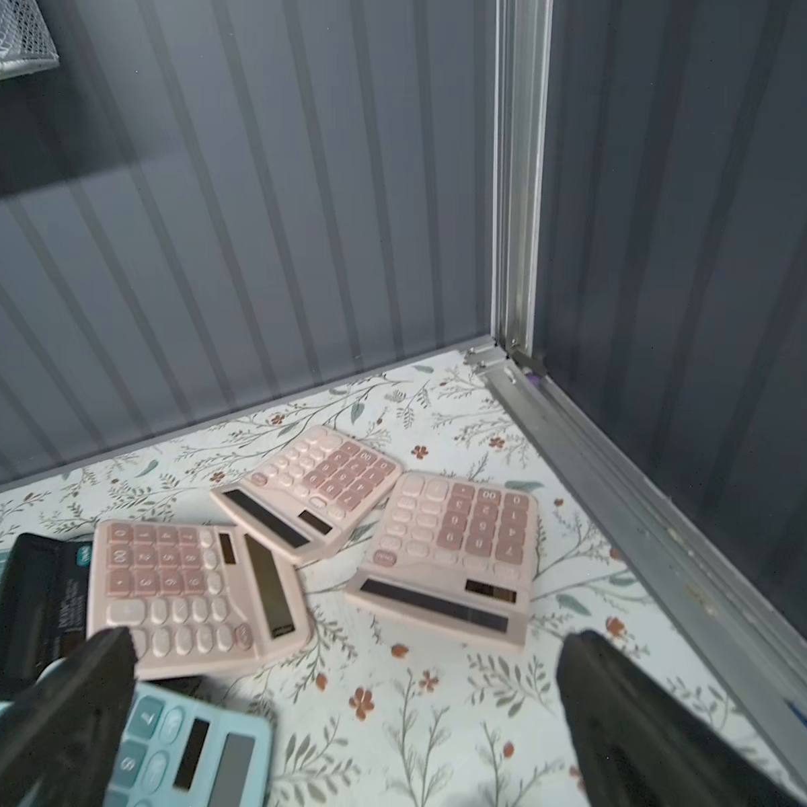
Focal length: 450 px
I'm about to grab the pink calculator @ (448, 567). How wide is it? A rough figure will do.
About 5in
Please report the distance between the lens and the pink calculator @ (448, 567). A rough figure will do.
About 14in
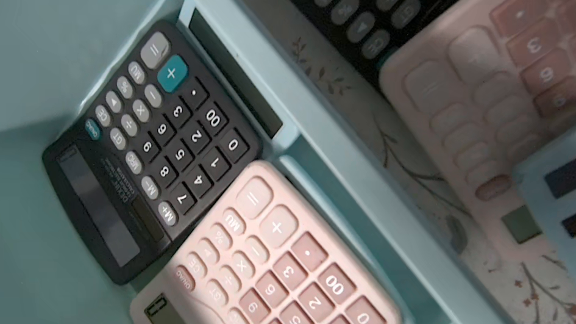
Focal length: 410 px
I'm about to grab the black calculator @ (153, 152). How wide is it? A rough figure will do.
About 6in
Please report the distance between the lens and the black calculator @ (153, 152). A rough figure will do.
About 11in
